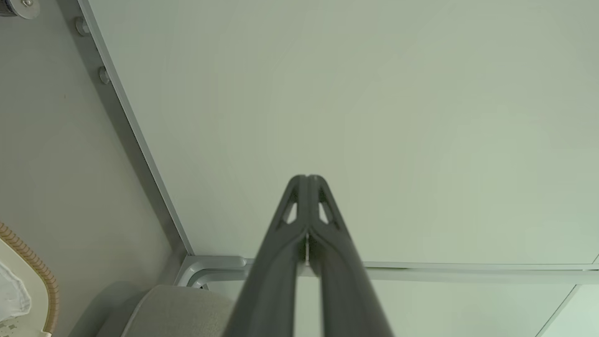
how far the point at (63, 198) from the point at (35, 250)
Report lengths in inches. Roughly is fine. 4in
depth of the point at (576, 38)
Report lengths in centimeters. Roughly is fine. 47cm
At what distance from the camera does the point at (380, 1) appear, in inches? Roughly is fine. 19in
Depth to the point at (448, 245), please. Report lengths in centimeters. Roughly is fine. 77cm
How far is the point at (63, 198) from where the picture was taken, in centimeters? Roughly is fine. 56cm
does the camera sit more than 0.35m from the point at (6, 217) Yes
